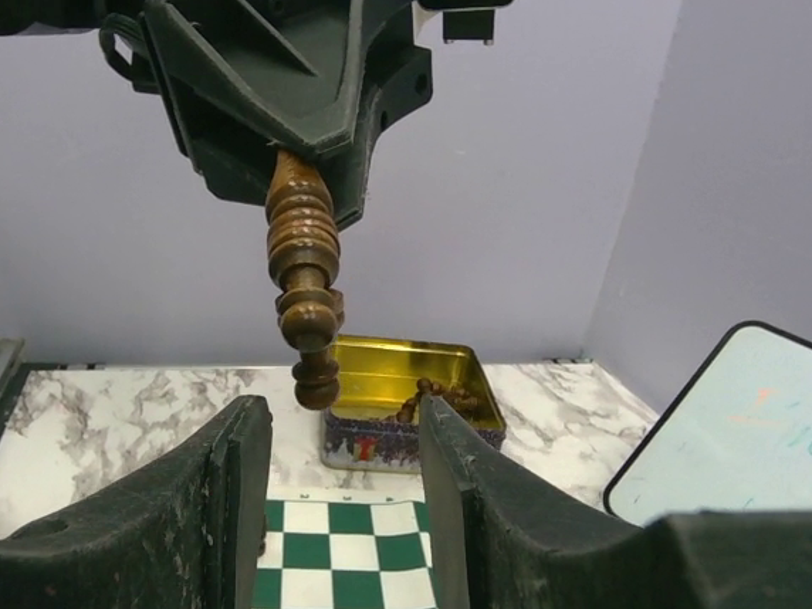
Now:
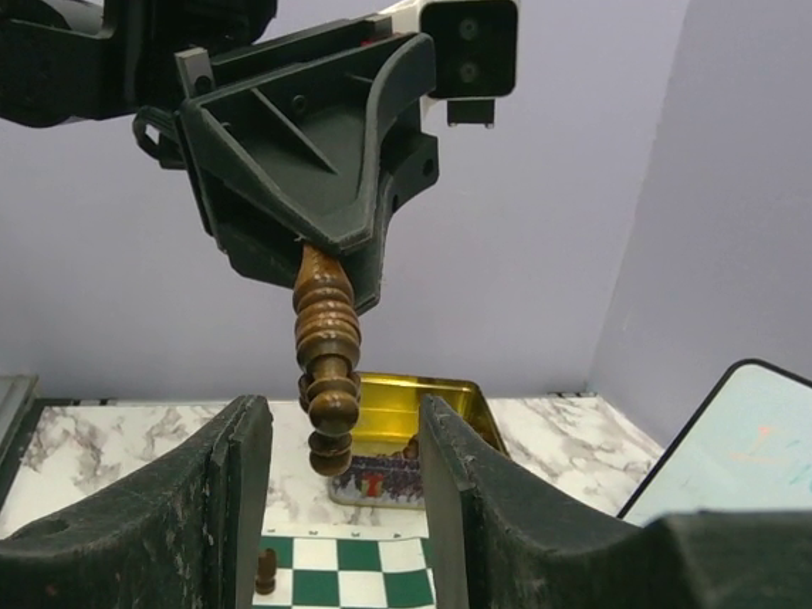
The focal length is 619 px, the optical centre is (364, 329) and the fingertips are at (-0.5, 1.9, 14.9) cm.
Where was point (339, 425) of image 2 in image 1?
[315, 340]
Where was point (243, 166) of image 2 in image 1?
[211, 66]
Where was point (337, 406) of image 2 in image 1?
[311, 318]
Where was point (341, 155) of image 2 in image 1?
[322, 56]
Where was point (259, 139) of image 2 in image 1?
[233, 43]
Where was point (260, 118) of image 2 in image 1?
[233, 18]
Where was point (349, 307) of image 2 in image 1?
[328, 217]
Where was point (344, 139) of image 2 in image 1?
[326, 42]
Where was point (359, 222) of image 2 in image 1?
[339, 123]
